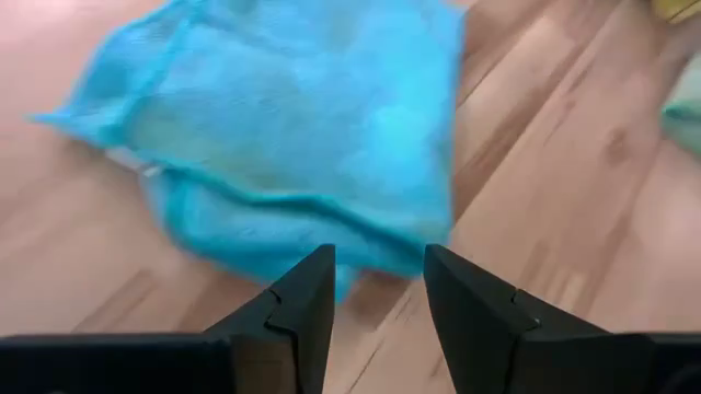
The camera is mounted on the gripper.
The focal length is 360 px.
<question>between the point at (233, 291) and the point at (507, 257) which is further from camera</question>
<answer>The point at (507, 257)</answer>
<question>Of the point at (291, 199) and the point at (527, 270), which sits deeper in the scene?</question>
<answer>The point at (527, 270)</answer>
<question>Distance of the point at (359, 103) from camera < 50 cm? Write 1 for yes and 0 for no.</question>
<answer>1</answer>
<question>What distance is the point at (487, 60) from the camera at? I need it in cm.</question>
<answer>24.9 cm</answer>
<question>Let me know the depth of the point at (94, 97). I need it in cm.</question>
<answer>16.4 cm</answer>
